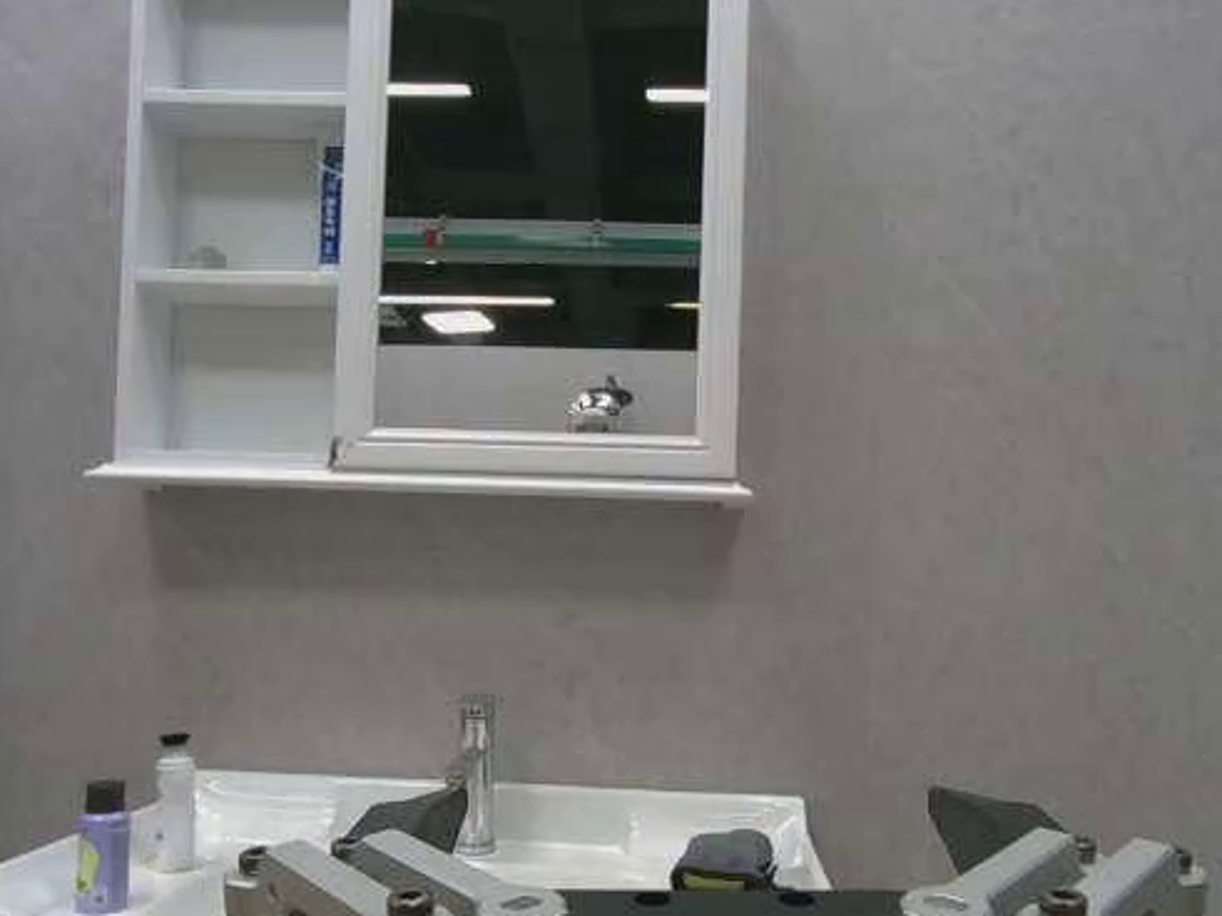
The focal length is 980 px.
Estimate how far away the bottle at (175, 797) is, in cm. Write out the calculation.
Actual size ≈ 14.8 cm
Endpoints: (175, 733), (175, 869)
Size in pixels = 869 − 733 = 136 px
Distance from the camera = focal length × actual size ÷ size in pixels = 980 × 14.8 ÷ 136 = 106.6 cm
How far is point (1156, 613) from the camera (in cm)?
120.6
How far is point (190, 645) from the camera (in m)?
1.263
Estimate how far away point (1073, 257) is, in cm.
120.9
